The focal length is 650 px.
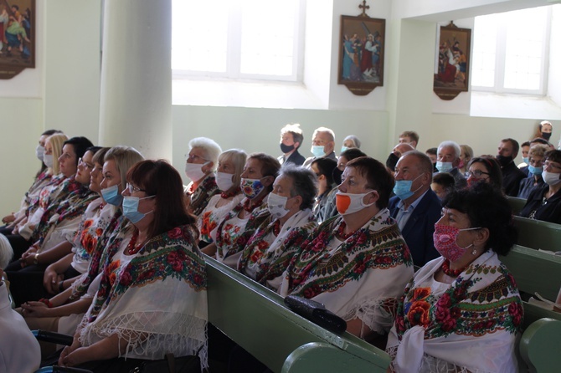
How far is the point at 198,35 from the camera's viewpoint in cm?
1076

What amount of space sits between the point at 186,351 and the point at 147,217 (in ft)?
2.27

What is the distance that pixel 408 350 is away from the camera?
2631mm

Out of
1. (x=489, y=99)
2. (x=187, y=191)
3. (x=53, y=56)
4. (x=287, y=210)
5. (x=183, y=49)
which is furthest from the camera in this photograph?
(x=489, y=99)

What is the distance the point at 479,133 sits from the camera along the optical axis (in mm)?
12102

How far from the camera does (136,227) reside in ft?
11.3

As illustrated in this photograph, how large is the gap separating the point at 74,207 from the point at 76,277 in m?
0.88

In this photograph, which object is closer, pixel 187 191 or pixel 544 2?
pixel 187 191

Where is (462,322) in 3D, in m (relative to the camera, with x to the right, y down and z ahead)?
(0.72, 0.54, 2.56)

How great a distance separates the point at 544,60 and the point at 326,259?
40.4 feet

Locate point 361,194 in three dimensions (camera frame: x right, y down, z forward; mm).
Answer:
(415, 41, 3316)

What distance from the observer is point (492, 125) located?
12266 millimetres

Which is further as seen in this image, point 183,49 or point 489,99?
point 489,99

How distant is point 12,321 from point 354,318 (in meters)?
1.50

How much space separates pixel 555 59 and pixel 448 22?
3615 millimetres

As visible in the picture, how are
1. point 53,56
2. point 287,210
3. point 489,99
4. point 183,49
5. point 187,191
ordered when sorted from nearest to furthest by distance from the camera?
1. point 287,210
2. point 187,191
3. point 53,56
4. point 183,49
5. point 489,99

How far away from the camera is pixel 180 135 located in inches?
386

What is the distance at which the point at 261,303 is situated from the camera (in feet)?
9.14

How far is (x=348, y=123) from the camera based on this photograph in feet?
36.2

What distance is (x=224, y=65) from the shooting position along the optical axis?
11.0 metres

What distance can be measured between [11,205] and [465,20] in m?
8.36

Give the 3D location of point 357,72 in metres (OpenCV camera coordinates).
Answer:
(1.33, -1.96, 11.05)

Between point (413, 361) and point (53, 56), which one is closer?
point (413, 361)
